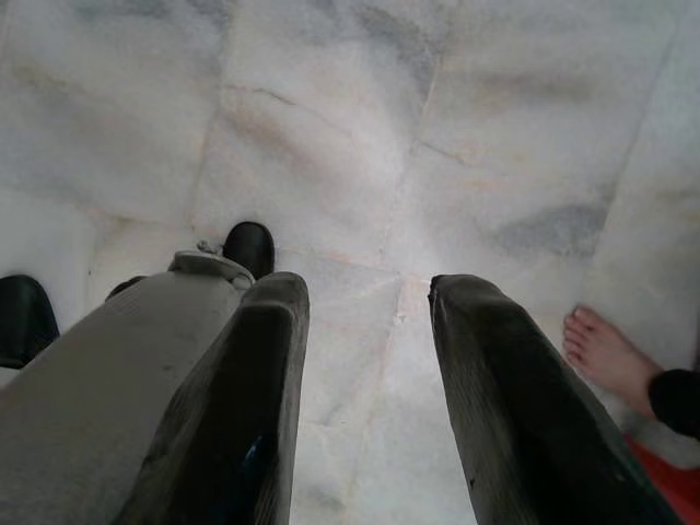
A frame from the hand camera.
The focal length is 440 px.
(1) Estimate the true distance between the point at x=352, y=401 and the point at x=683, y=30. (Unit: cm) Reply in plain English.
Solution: Close to 75.0 cm.
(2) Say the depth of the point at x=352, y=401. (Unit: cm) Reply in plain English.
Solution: 67.8 cm or so.
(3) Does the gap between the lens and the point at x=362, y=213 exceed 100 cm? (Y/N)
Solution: N
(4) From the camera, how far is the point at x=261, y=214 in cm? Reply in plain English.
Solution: The depth is 63.0 cm.
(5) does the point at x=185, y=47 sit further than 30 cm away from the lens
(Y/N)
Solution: Y
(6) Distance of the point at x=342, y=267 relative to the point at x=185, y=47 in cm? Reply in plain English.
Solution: About 37.1 cm, straight-line.
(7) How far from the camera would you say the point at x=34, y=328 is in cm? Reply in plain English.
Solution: Its depth is about 60.0 cm.
